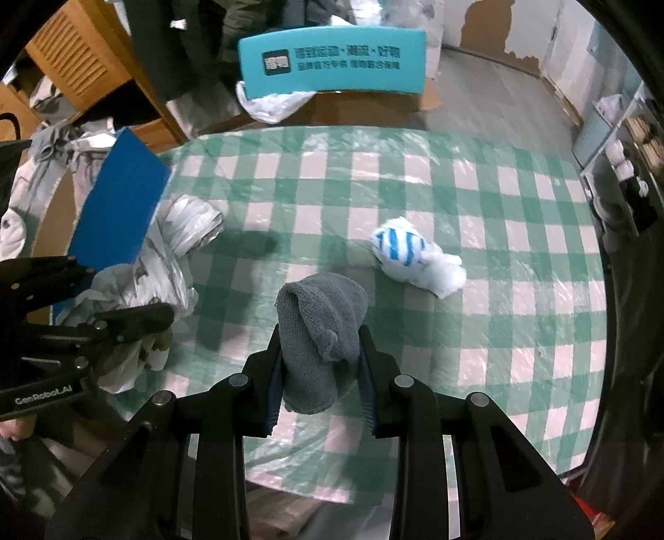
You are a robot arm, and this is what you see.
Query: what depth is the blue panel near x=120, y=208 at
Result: 0.236 meters.
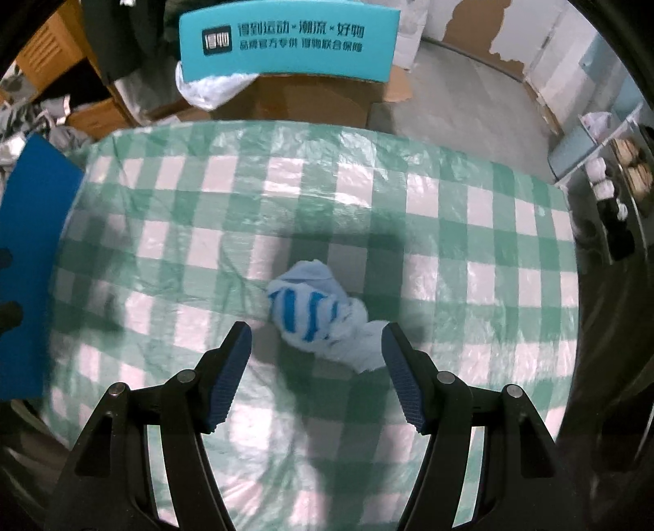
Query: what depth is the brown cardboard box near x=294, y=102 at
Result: 0.392 meters.
